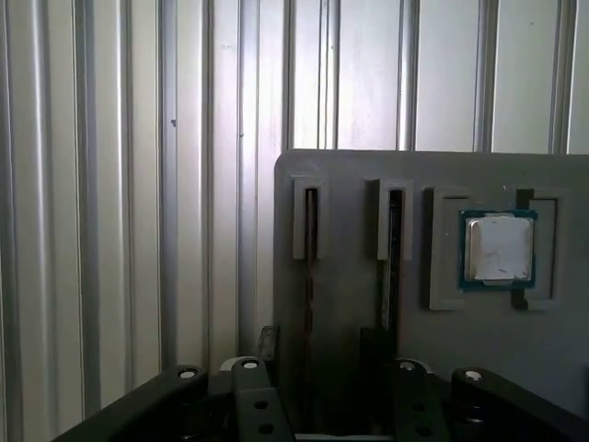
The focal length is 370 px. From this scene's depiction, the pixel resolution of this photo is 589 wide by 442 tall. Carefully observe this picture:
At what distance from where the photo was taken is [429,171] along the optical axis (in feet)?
0.566

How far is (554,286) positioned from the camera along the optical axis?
17.0 cm

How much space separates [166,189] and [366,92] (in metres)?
0.111

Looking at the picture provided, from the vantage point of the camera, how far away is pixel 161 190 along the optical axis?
181 mm

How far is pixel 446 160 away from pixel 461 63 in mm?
51

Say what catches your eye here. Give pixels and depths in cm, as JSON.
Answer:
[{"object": "ram", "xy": [308, 231], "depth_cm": 16.0}, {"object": "processor chip", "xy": [497, 250], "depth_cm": 16.6}, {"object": "grey holder", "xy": [350, 176], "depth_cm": 17.2}]

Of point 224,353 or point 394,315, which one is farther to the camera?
point 224,353

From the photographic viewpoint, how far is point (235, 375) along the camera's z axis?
0.337ft

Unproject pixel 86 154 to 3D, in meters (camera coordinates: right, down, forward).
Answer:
(-0.104, -0.035, 0.179)

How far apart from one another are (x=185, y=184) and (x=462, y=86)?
147 mm

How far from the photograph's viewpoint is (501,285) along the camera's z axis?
170 mm

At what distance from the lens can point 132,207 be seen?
0.182 metres

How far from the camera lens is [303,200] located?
15.6 cm

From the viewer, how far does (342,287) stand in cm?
17.6

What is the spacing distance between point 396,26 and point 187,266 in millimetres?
158

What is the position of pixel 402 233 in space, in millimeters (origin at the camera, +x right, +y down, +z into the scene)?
(46, 3, 155)
